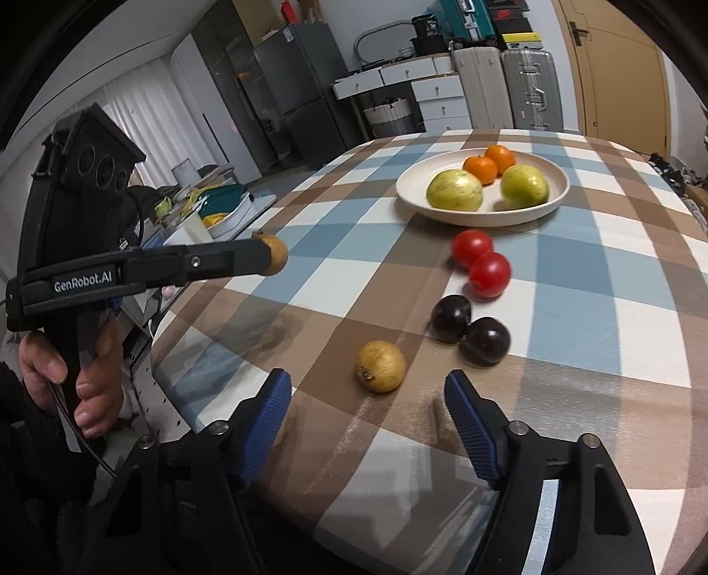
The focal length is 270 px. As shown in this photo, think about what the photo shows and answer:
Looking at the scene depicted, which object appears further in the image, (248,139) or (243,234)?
(248,139)

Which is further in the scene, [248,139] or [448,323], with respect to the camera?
[248,139]

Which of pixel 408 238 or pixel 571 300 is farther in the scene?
pixel 408 238

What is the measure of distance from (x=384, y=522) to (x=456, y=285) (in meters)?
0.160

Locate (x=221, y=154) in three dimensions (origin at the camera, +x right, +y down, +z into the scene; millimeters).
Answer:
(-1896, -1982, 2762)

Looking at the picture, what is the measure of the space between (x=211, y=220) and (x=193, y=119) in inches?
127.79

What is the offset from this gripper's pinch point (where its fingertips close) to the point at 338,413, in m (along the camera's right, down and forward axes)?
(-0.018, 0.027, 0.023)

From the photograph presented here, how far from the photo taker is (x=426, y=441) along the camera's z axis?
0.412ft

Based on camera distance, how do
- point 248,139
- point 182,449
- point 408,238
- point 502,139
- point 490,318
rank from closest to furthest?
point 182,449
point 490,318
point 408,238
point 502,139
point 248,139

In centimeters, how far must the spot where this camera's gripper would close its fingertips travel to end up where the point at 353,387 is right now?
3.6

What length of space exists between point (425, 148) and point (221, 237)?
0.659 meters

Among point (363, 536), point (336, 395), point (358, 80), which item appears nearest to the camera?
point (363, 536)

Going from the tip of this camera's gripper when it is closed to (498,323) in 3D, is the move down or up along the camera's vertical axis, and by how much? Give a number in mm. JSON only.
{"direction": "up", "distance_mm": 27}

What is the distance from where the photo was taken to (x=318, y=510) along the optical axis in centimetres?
11.3

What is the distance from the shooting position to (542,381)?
0.404 feet

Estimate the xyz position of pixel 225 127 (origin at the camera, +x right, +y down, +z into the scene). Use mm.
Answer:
(-1677, -2139, 2392)

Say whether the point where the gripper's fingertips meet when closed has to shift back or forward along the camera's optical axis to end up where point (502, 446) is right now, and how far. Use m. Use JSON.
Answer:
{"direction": "back", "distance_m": 0.062}

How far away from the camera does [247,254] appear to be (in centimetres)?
12.8

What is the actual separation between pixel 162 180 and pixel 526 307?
12.266 ft

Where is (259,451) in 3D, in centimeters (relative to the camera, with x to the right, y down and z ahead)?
(-3.7, 5.0, 7.9)

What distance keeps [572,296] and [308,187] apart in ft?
1.555

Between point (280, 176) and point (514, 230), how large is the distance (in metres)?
3.064

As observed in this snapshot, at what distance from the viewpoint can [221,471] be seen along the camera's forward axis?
0.057 m

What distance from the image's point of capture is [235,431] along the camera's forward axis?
7.6 centimetres

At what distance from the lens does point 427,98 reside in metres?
1.428

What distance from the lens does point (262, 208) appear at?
813 mm

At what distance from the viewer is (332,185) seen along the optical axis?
0.435 meters
